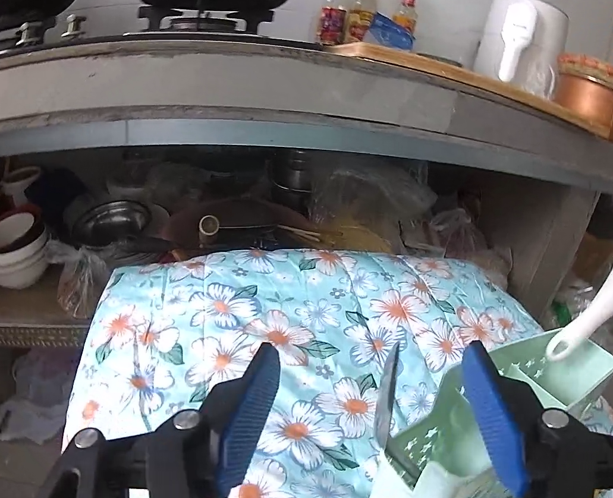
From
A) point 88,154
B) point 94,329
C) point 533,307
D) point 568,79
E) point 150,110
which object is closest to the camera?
point 150,110

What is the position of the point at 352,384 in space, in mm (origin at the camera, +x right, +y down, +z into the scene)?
(40, 126, 322)

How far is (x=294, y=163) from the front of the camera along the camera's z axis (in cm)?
85.6

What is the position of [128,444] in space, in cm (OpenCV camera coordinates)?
(-4.5, 4.5, 7.2)

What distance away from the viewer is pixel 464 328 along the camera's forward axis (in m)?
0.40

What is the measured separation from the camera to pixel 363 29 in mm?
748

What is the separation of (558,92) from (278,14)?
66.5 centimetres

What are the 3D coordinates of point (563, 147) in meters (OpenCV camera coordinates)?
(0.395, -0.167, 0.454)

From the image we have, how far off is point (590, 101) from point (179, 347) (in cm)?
78.1

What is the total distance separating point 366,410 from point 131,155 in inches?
28.30

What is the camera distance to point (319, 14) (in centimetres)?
76.9

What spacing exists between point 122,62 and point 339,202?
0.45 metres

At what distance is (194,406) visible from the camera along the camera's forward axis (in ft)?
0.90

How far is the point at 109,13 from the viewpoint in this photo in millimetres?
658

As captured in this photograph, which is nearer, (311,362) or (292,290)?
(311,362)

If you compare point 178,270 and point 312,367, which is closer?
point 312,367

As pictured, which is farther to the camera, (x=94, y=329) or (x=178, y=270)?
(x=178, y=270)

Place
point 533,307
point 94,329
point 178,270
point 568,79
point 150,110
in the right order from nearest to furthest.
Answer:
point 150,110
point 94,329
point 178,270
point 568,79
point 533,307

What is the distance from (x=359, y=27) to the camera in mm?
749

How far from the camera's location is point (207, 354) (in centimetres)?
32.7

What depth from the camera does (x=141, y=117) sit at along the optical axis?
1.059 feet

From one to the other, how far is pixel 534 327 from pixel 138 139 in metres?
0.56

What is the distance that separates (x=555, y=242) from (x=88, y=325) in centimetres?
90.7
